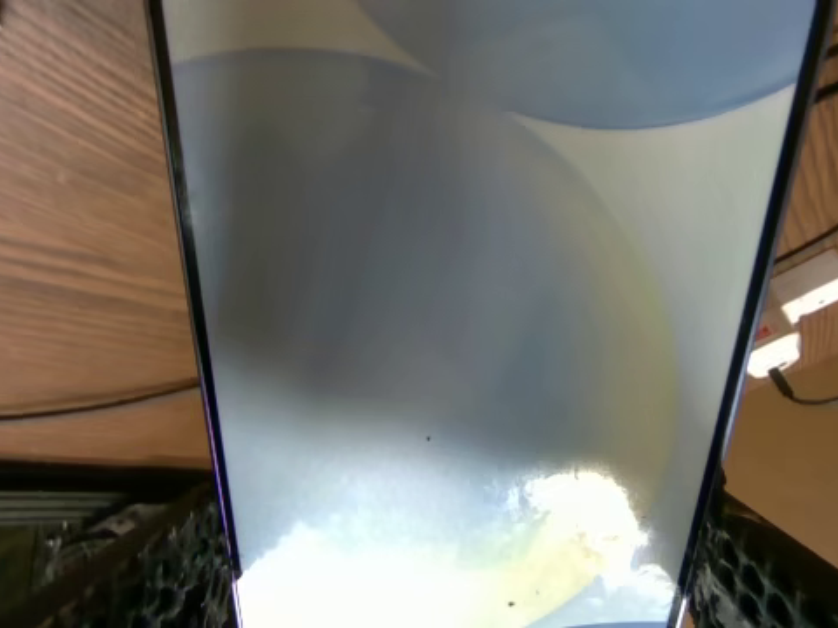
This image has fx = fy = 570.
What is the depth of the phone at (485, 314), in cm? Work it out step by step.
Real span ≈ 7.4 cm
Edges: (192, 314), (756, 314)
Span in pixels = 756 − 192 = 564 px
Distance = focal length × real span ÷ span in pixels = 570 × 7.4 ÷ 564 = 7.5 cm
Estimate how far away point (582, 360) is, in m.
0.077
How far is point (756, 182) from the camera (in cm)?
6.9
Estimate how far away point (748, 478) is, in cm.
76.7
